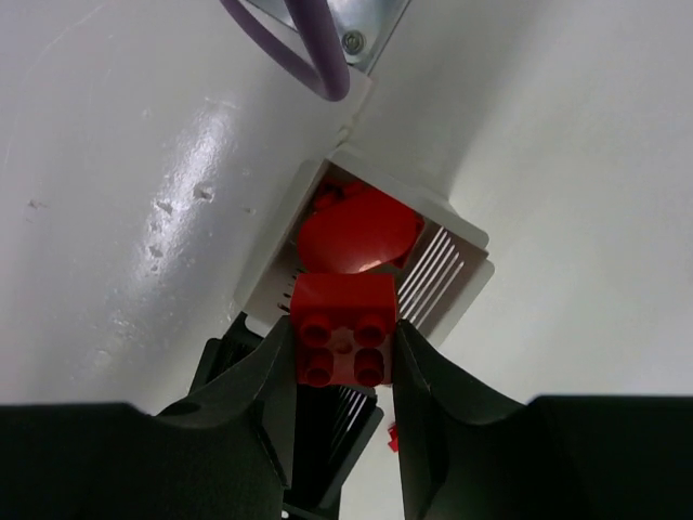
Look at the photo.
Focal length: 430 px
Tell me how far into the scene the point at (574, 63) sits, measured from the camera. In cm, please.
23.4 cm

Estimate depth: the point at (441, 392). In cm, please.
8.3 cm

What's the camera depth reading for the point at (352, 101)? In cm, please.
24.3 cm

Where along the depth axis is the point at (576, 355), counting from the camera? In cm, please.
29.4 cm

